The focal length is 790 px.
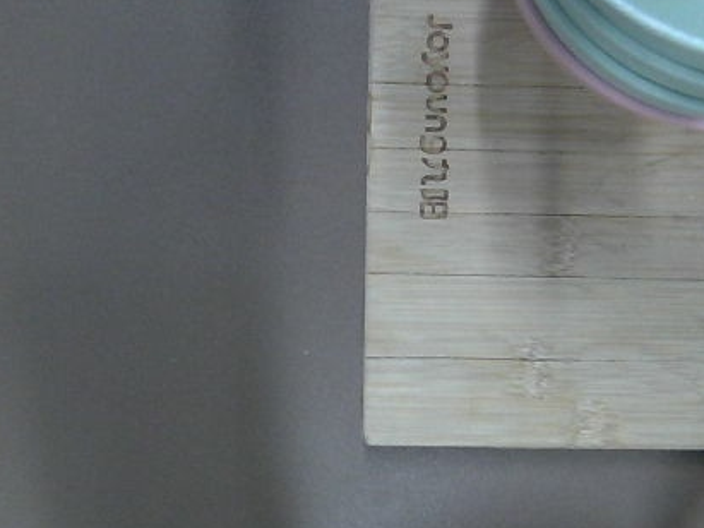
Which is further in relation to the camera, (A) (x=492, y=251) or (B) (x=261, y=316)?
(B) (x=261, y=316)

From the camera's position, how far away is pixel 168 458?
0.31 metres

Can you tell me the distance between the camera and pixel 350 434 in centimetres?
30.8

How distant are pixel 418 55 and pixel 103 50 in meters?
0.12

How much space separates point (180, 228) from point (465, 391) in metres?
0.12

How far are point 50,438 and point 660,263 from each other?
0.24 meters

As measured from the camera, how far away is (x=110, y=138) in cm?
30.5

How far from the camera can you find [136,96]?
0.30 meters

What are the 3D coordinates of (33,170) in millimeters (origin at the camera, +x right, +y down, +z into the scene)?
(-119, -35, 307)

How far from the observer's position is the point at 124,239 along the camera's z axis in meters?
0.31

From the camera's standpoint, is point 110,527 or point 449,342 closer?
point 449,342

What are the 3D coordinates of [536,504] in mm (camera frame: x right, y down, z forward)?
(73, 95, 306)

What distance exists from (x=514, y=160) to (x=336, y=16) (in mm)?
85

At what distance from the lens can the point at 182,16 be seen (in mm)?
301

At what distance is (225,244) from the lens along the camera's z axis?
306mm

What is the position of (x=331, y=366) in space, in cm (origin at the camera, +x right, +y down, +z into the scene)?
(-0.8, 4.0, 30.6)

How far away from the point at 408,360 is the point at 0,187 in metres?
0.17

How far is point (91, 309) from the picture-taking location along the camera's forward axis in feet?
1.01

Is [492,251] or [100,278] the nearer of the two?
[492,251]

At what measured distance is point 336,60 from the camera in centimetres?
30.0

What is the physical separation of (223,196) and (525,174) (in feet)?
0.37
